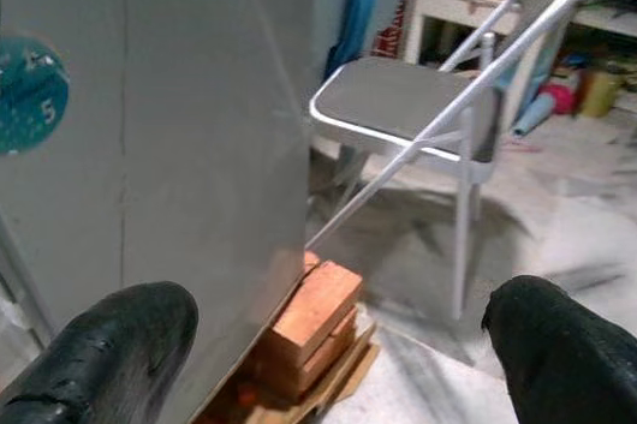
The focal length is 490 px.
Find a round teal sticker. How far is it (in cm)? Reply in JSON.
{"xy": [7, 79], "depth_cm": 28.3}
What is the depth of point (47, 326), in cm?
39.1
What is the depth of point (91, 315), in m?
0.074
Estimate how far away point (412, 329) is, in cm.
105.0
